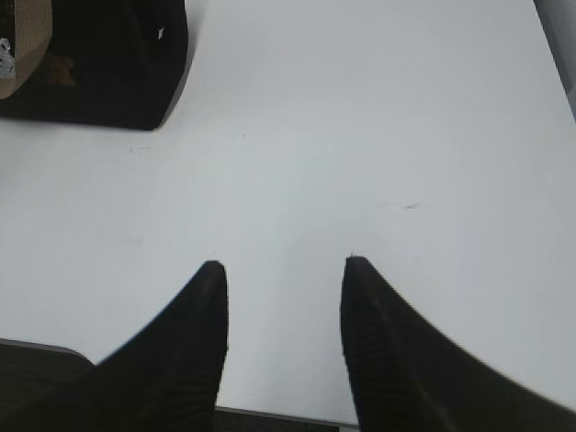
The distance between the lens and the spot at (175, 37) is 0.450 meters.
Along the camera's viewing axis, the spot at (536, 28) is 0.547 meters out.
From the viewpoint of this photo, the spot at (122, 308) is 0.348 meters away.
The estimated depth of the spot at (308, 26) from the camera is 0.530 meters.
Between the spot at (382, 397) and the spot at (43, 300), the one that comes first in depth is the spot at (382, 397).
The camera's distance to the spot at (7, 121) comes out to 0.437 meters.
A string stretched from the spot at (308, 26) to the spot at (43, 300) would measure 0.400 meters.
